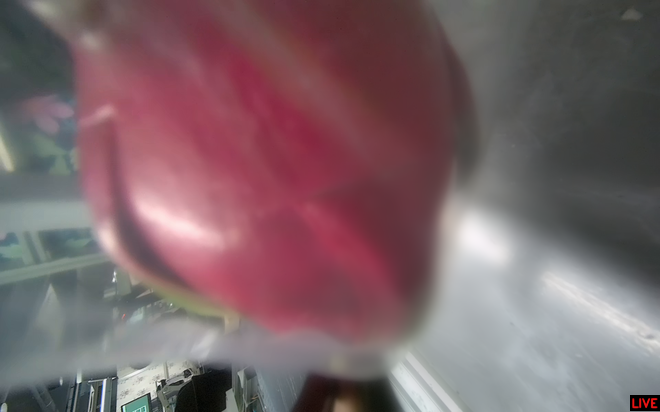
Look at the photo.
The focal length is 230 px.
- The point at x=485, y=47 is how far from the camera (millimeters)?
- Around 139 mm
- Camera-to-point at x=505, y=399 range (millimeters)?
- Around 151 mm
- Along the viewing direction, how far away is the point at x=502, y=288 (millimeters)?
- Around 146 mm
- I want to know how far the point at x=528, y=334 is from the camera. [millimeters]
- Around 138 mm
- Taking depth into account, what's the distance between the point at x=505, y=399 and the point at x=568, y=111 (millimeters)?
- Around 167 mm
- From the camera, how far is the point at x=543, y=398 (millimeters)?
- Around 136 mm
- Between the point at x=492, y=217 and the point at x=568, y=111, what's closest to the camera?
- The point at x=568, y=111
